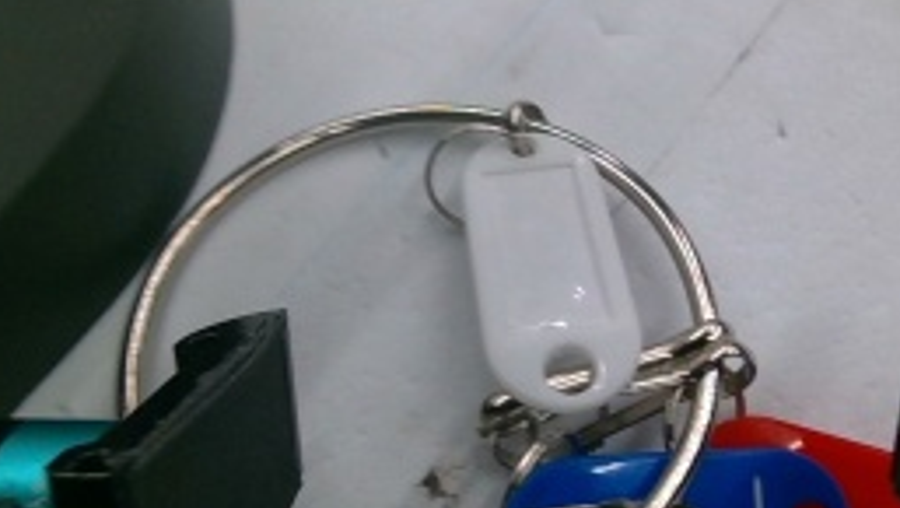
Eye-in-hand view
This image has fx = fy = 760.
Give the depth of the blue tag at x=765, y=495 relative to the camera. About 10.3 centimeters
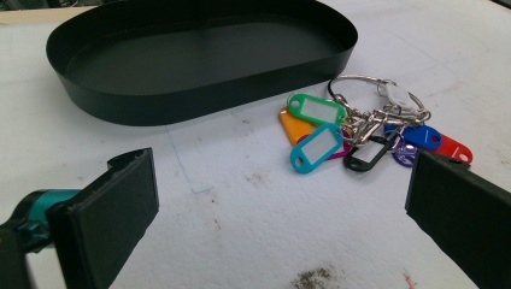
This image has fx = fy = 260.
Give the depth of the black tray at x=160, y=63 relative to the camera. About 25.1 centimeters
